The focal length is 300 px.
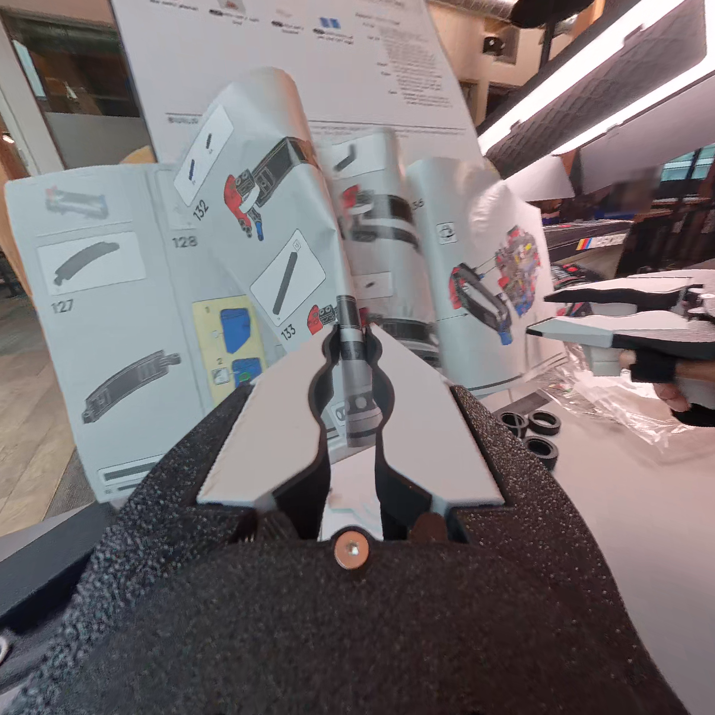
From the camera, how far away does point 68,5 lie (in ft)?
7.293

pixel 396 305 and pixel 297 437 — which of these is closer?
pixel 297 437

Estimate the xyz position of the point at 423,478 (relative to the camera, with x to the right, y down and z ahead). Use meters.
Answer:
(0.015, 0.027, 0.068)

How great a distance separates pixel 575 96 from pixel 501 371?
0.298 metres

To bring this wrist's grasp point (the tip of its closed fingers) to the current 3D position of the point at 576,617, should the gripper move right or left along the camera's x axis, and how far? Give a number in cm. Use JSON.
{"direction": "right", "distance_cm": 3.2}

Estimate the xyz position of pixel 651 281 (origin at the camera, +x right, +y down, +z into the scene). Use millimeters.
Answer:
(255, -66, 260)

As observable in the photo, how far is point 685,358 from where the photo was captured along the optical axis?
219mm

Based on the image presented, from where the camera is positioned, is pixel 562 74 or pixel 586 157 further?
pixel 586 157

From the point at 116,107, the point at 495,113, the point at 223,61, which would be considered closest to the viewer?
the point at 223,61

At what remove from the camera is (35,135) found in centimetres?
236.9

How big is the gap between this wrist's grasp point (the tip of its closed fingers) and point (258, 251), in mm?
64

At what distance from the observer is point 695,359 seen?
0.216 m

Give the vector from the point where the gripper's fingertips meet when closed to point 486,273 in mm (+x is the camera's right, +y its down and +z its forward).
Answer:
(111, -58, 104)

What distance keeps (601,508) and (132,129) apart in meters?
4.005

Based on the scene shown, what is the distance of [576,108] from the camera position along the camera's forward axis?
0.300 m

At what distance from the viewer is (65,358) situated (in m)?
0.173

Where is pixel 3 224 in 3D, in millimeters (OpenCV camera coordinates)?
(-1773, -665, 1503)

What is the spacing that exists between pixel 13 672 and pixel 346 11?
618mm

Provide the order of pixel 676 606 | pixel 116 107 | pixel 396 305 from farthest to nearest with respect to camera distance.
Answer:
pixel 116 107 → pixel 676 606 → pixel 396 305

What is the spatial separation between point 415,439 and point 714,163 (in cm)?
603.9

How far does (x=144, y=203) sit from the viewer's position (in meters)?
0.180

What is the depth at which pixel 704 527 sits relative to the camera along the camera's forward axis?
30.2cm

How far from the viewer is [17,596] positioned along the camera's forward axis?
265 millimetres

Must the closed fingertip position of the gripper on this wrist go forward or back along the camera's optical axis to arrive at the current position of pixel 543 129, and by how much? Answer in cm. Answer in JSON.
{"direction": "forward", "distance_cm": 18.1}

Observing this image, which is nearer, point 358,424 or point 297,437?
point 297,437

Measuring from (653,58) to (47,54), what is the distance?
4.290 m

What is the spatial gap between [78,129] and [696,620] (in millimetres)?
4102
